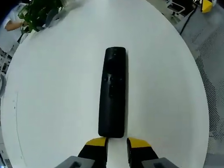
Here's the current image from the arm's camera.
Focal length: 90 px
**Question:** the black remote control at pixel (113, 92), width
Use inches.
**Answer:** ~1.5 inches

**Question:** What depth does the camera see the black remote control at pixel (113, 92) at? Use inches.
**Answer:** ~4.9 inches

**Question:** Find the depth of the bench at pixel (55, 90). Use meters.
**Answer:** ~0.148 meters

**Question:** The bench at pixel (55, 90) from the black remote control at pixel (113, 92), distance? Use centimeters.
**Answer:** ~12.5 centimeters

